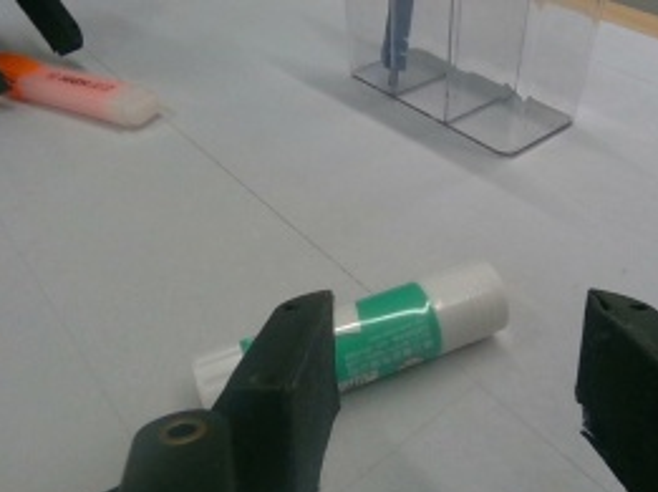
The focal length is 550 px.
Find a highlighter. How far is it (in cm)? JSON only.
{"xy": [79, 87], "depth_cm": 28.7}
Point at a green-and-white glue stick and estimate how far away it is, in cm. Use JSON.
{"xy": [407, 324], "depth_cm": 16.5}
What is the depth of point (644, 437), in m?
0.079
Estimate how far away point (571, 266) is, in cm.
21.6
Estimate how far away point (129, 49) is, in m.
0.353
